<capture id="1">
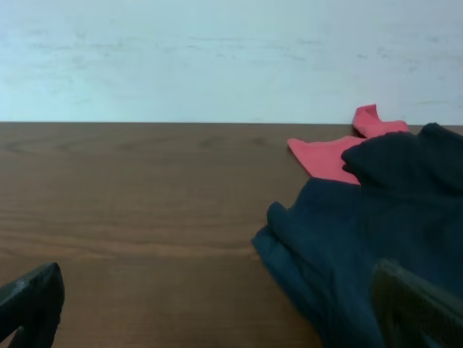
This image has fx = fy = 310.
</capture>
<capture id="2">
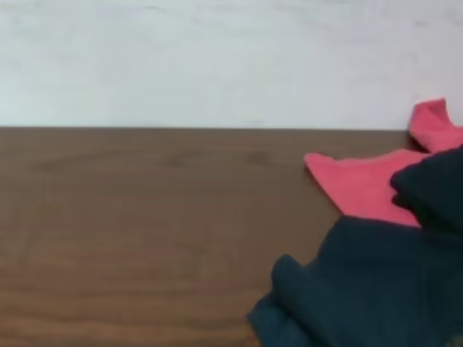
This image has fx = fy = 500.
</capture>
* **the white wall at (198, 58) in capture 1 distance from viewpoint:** 0.54 metres
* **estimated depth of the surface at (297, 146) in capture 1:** 0.53 metres
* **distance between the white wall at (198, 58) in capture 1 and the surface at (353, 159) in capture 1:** 0.31 metres
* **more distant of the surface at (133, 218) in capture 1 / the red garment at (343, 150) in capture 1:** the red garment at (343, 150) in capture 1
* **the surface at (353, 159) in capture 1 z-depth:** 0.47 metres
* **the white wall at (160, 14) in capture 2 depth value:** 0.55 metres
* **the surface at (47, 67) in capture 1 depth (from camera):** 0.53 metres
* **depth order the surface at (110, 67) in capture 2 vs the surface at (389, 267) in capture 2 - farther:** the surface at (110, 67) in capture 2
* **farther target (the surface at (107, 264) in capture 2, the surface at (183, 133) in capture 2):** the surface at (183, 133) in capture 2
